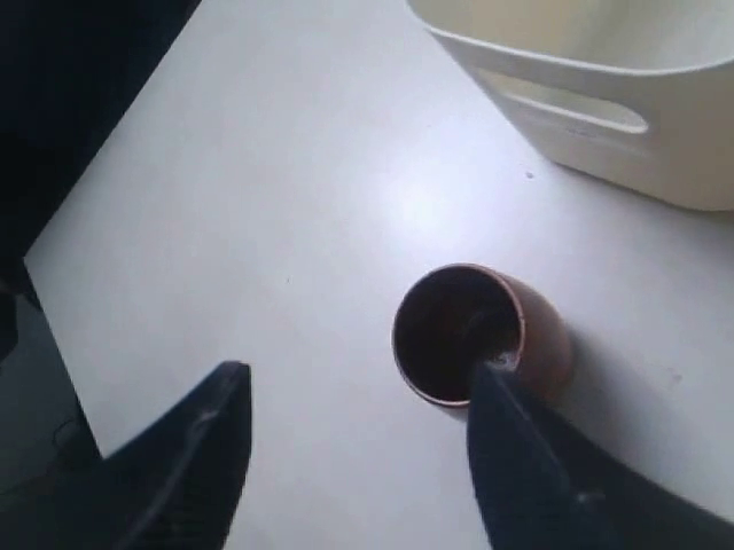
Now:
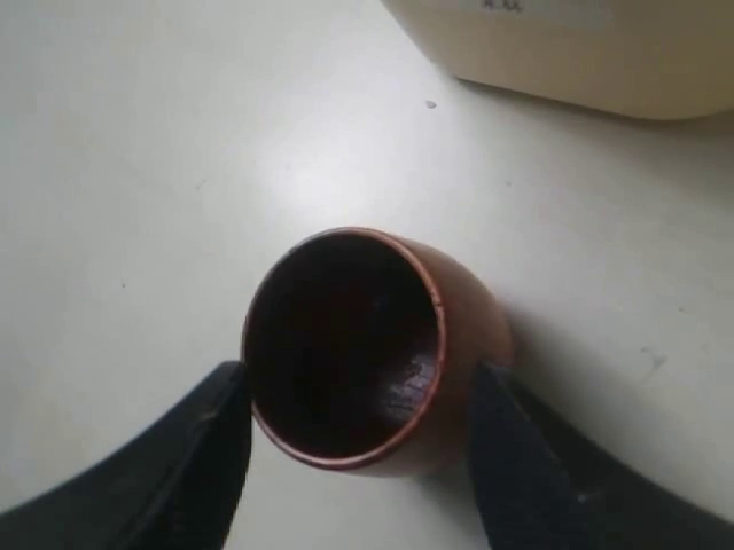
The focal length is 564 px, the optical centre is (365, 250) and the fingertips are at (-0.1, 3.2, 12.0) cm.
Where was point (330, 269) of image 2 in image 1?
[449, 289]
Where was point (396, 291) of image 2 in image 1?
[491, 309]
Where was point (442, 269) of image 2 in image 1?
[527, 297]
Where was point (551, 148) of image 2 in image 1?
[619, 220]
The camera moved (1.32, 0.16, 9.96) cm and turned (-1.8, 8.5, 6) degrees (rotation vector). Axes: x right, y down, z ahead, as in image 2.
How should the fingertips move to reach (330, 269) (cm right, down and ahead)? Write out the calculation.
Same point in image 1: (449, 289)
Lens distortion: small
Corrected for the turn = (449, 289) rotated by (1.8, -8.5, -6) degrees = (367, 266)
Disparity in x = 367 - 330 = 37 px
Pixels from centre = 367 - 365 = 2 px
Depth = (focal length * move right - pixels from centre * move ahead) / disparity = (564 * 1.32 - 2 * 9.96) / 37 = (744.48 - 19.92) / 37 = 724.56 / 37 = 19.6 cm
Right of the camera = (x - centre x) * depth / focal length = (330 - 365) * 19.6 / 564 = -1.2 cm
Down from the camera = (y - centre y) * depth / focal length = (269 - 250) * 19.6 / 564 = 0.7 cm
From the fingertips = (right, down, depth) - fingertips = (-1.2, 0.7, 19.6) - (-0.1, 3.2, 12.0) = (-1.1, -2.5, 7.6) cm
Between the fingers? no
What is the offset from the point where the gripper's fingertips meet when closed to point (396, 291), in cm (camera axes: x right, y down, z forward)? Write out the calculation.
Same point in image 1: (491, 309)
Lens distortion: small, but the shift is too small to rely on once the turn is undone
Depth ~ 20.9 cm
Right of the camera = (x - centre x) * depth / focal length = (396 - 365) * 20.9 / 564 = 1.1 cm
Down from the camera = (y - centre y) * depth / focal length = (291 - 250) * 20.9 / 564 = 1.5 cm
From the fingertips = (right, down, depth) - fingertips = (1.1, 1.5, 20.9) - (-0.1, 3.2, 12.0) = (1.2, -1.7, 8.9) cm
Between the fingers? no
